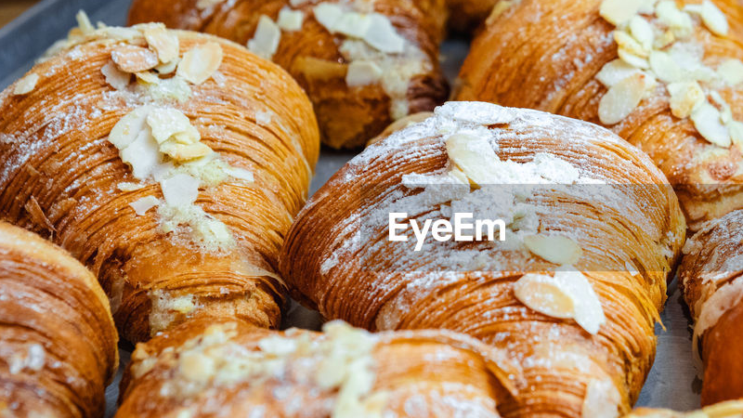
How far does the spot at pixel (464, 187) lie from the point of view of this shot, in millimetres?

295 millimetres.

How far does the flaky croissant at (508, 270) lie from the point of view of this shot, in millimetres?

283 millimetres.

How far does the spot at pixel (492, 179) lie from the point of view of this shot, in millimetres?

296 millimetres.

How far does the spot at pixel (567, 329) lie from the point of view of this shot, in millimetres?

278 millimetres.

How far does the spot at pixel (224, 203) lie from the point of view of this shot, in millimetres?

320 millimetres.

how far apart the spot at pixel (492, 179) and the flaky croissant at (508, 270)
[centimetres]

3 centimetres.

